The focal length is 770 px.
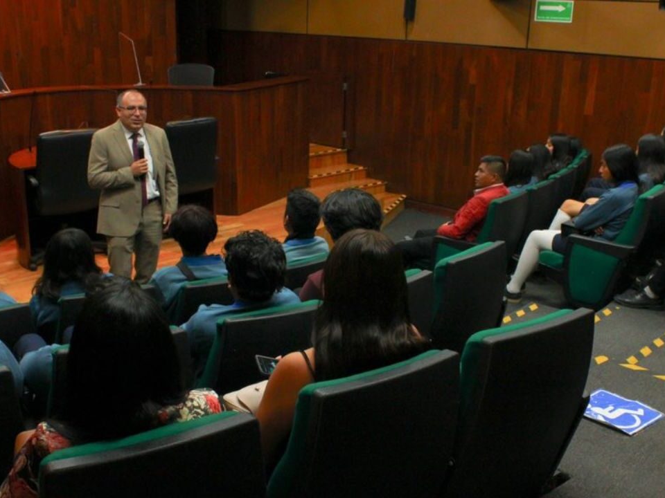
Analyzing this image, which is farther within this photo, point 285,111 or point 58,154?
point 285,111

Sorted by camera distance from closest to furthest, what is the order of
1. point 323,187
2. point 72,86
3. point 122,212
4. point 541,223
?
point 122,212, point 541,223, point 72,86, point 323,187

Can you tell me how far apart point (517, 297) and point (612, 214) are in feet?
2.29

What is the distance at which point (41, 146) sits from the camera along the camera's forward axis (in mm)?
4773

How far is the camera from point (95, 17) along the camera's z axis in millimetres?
7281

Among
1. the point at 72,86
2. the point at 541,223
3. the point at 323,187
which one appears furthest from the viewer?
the point at 323,187

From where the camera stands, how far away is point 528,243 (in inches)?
172

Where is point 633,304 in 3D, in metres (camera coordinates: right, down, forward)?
(1.57, 0.29, 4.03)

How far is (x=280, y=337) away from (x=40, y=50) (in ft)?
19.0

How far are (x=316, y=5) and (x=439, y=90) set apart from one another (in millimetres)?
1727

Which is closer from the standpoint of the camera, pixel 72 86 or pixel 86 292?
pixel 86 292

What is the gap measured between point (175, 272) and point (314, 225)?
598 mm

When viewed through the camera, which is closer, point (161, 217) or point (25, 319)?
point (25, 319)

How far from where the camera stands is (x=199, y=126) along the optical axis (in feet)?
18.2

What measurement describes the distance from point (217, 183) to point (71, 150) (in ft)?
5.39

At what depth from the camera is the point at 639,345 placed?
350 centimetres

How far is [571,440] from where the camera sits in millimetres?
2592

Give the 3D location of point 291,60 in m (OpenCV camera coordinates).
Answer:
(-0.43, -1.99, 8.13)

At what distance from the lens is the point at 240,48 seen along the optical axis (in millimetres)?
8689

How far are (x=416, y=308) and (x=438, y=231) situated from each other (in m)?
1.83

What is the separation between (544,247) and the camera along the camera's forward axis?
4.31 m

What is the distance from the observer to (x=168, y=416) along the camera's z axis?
1.43 metres

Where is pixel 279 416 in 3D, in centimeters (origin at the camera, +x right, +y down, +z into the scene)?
(-12, 37, 170)
